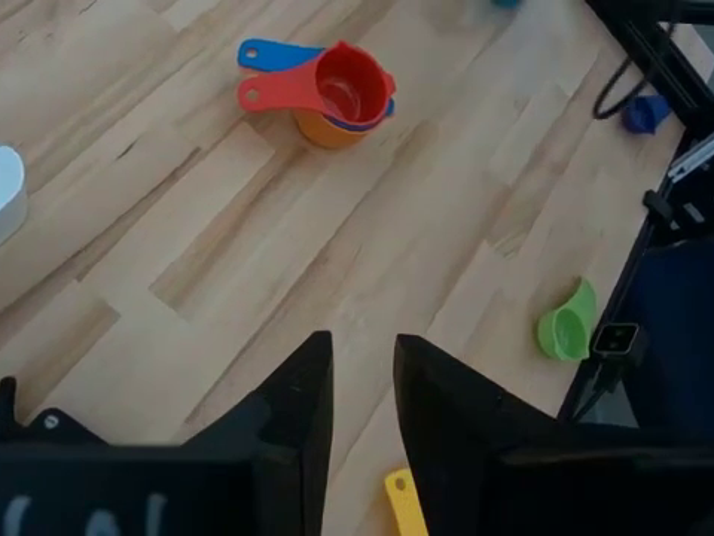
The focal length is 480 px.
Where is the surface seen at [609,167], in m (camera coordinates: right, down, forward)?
(0.348, -0.139, 0.687)

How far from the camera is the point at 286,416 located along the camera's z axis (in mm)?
66

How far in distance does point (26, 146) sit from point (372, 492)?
41.8 cm

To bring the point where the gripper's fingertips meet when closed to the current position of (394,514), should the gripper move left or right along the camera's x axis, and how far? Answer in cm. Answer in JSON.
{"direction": "right", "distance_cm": 3.2}

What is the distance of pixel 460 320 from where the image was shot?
1.725ft

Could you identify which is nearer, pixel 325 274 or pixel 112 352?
pixel 112 352

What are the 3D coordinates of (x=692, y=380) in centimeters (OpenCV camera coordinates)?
(77.5, 26.1, 115.4)

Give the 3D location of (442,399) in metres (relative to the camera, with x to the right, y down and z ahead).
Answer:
(0.013, 0.020, 0.075)

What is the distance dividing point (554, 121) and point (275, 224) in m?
0.418

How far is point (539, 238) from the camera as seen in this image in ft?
1.969

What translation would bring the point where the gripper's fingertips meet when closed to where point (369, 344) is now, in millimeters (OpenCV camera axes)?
(9, 55, 361)

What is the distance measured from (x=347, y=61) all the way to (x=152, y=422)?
1.183 feet

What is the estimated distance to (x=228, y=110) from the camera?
0.444 m

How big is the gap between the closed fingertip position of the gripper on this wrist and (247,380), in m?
0.326

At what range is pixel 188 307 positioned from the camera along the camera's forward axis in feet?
1.306

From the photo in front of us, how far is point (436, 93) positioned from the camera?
565 millimetres

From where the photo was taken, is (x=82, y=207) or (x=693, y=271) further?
(x=693, y=271)

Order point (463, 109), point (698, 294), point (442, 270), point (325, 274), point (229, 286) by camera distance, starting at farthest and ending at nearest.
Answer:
point (698, 294) > point (463, 109) > point (442, 270) > point (325, 274) > point (229, 286)

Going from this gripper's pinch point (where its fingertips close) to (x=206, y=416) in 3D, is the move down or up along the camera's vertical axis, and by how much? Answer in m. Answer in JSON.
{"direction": "down", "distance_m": 0.103}

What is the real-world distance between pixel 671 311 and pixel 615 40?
70.0cm

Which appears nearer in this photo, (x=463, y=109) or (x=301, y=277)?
(x=301, y=277)

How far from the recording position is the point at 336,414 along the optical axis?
44.4 cm

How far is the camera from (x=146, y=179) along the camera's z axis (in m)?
0.399

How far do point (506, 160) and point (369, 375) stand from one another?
1.042ft

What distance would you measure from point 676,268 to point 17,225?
133.3cm

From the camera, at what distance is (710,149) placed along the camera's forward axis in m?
0.738

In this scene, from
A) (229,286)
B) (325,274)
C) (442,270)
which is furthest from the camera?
(442,270)
